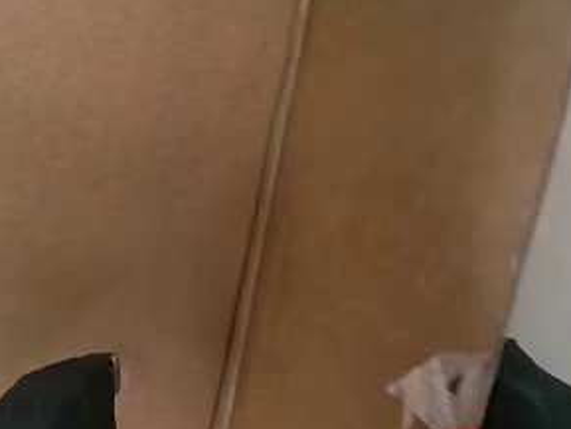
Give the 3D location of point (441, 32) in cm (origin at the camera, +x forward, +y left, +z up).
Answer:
(9.2, -1.7, 2.0)

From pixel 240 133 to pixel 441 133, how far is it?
0.116 feet

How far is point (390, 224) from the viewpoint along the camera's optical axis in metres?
0.094

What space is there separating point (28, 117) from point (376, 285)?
0.151 feet

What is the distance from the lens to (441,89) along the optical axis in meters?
0.090

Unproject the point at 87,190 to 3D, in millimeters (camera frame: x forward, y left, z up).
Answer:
(101, 26, 3)

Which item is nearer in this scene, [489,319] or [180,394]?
[489,319]

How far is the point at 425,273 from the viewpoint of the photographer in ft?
0.275

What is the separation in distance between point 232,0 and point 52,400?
6.0cm

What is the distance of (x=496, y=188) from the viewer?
0.078 meters

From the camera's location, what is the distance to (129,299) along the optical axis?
0.108 m

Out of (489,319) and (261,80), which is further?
(261,80)

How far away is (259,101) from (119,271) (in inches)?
1.26

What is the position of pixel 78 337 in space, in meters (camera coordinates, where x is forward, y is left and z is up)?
(0.104, 0.028, -0.017)

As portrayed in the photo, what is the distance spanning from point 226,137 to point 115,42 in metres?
0.021

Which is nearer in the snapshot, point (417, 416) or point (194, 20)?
point (417, 416)

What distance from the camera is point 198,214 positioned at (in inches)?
4.45

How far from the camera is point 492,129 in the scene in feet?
0.265

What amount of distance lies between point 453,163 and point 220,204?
41 mm

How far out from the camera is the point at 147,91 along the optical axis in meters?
0.104

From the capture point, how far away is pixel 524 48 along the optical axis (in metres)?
0.080
